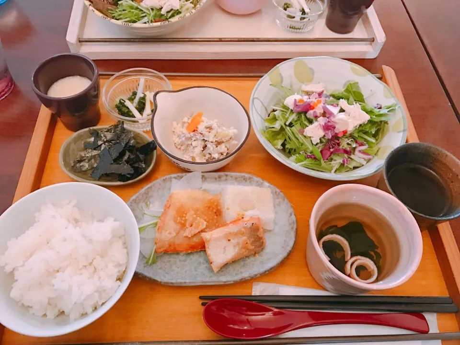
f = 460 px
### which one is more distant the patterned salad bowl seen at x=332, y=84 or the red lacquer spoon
The patterned salad bowl.

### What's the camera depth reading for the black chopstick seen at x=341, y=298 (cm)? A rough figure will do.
39 centimeters.

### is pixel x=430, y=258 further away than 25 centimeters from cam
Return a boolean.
True

